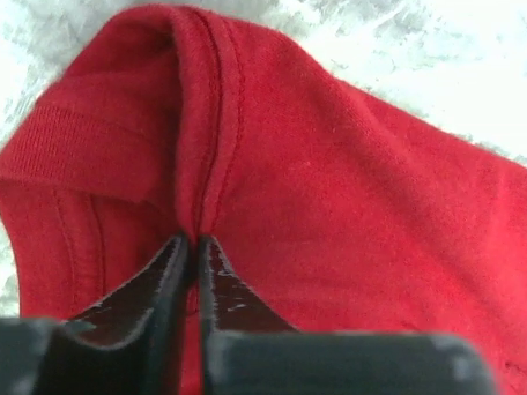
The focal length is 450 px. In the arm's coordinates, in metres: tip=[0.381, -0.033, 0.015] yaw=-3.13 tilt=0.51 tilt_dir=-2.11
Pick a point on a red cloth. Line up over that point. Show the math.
Red cloth: pixel (361, 217)
Spot straight below the gripper: (191, 239)
Gap right in the picture ≈ 0.058 m
Gap up in the picture ≈ 0.005 m
Picture right, in the arm's axes = (cos(yaw), sin(yaw)) = (cos(-3.13), sin(-3.13)) = (-1.000, -0.012)
Picture up, in the arm's axes = (-sin(yaw), cos(yaw)) = (0.012, -1.000)
Move = gap right · picture right + gap up · picture up = 0.058 · (-1.000, -0.012) + 0.005 · (0.012, -1.000) = (-0.058, -0.006) m
New position = tip + move = (0.381, -0.033) + (-0.058, -0.006) = (0.323, -0.039) m
Distance to move = √((-0.058)² + (-0.006)²) = 0.058 m
Lined up before moving (within 0.02 m)? 0.058 ≥ 0.02, so no
